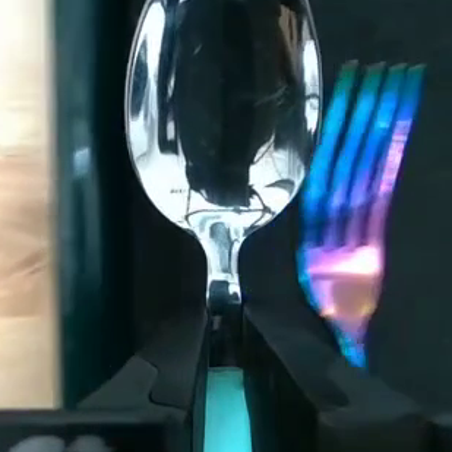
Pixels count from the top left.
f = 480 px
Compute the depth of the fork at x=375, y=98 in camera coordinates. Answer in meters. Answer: 0.134 meters
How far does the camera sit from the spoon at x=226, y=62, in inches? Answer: 3.6 inches
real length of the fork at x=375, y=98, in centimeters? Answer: 7.5 centimeters
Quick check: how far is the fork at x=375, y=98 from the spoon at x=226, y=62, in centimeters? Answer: 6.3 centimeters
